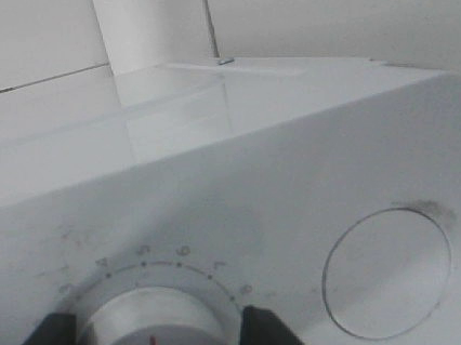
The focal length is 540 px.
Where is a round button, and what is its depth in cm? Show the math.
Pixel: (385, 275)
Opposite edges: (331, 318), (442, 230)
Apparent span = sqrt((442 - 331)^2 + (318 - 230)^2) = 142 px
Physical span ≈ 3.5 cm
Depth = focal length * physical span / apparent span = 540 * 3.5 / 142 = 13.3 cm
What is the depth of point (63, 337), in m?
0.103
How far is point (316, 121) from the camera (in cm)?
12.4
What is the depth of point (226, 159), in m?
0.122
